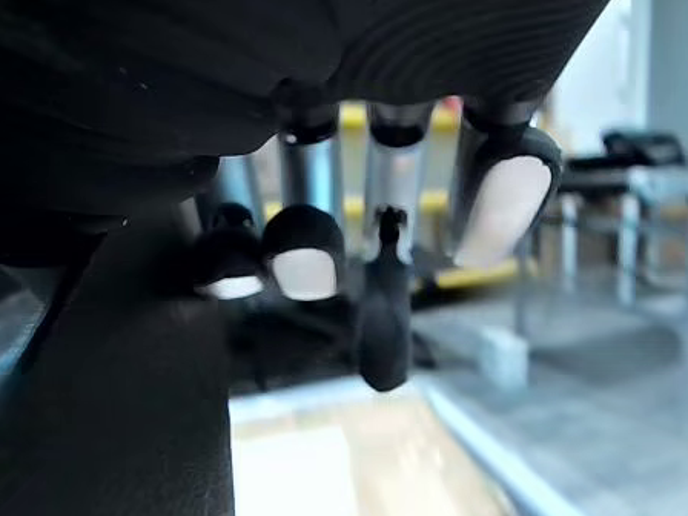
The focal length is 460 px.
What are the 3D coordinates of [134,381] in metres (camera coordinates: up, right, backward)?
(-0.021, -0.034, -0.075)

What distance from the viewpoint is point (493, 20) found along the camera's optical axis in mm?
67

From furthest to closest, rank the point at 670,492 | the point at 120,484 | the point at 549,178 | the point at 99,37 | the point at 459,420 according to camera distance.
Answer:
1. the point at 670,492
2. the point at 459,420
3. the point at 549,178
4. the point at 120,484
5. the point at 99,37

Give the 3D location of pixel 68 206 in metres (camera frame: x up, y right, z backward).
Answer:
(0.007, -0.037, -0.062)

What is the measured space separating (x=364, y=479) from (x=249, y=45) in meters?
0.256

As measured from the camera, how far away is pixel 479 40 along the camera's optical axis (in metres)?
0.070

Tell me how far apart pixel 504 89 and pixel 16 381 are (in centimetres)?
8.7

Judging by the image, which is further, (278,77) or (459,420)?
(459,420)

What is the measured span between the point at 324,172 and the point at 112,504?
0.266 feet

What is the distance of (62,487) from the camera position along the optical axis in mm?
59

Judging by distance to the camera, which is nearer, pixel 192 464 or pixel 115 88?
pixel 115 88

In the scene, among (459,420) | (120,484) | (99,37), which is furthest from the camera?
(459,420)

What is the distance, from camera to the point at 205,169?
0.076m

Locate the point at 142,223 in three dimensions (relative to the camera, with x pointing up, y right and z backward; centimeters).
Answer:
(0.7, -3.9, -8.9)

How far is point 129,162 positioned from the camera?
0.061 metres

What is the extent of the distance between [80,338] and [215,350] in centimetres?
4.0

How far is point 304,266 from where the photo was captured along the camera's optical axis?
0.357 feet

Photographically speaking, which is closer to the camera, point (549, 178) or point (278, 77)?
point (278, 77)

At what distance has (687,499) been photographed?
965mm

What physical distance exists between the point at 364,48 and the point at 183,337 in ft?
0.207

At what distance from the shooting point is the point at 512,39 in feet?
0.231

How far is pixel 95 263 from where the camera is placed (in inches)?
2.89

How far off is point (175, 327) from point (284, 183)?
46 mm
